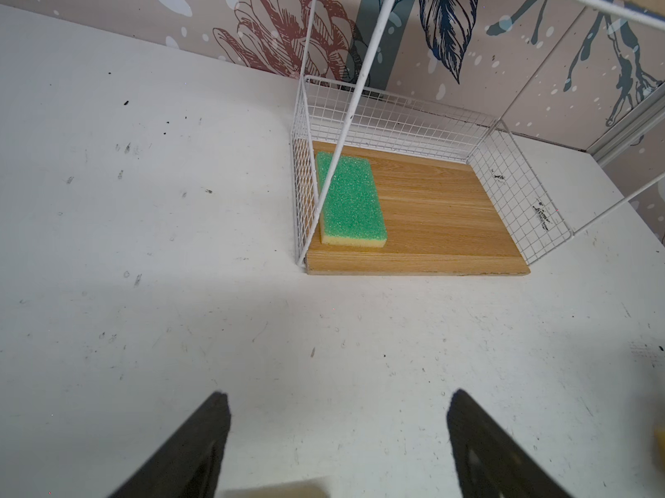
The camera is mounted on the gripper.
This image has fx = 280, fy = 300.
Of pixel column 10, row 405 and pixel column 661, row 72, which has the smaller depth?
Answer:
Pixel column 10, row 405
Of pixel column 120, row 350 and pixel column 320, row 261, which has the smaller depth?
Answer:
Pixel column 120, row 350
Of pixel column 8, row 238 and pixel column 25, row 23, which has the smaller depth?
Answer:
Pixel column 8, row 238
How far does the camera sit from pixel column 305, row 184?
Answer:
322 millimeters
